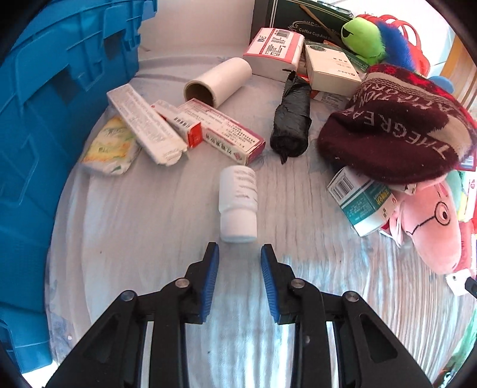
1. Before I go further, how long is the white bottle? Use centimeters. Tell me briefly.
At its longest, the white bottle measures roughly 5.3 centimetres.
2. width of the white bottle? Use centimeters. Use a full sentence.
The real-world width of the white bottle is close to 2.6 centimetres.
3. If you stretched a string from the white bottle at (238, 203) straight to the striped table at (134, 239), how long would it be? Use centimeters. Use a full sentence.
The vector from the white bottle to the striped table has a length of 8.4 centimetres.
